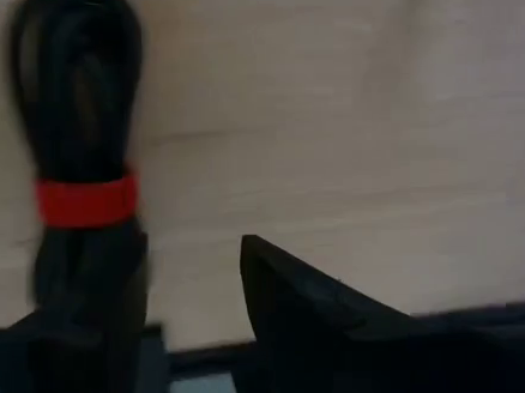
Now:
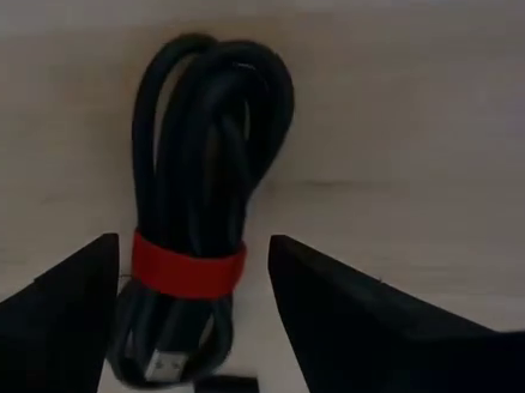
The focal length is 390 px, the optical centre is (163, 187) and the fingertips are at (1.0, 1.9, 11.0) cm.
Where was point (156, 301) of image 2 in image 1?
[67, 241]
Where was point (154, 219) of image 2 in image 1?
[46, 159]
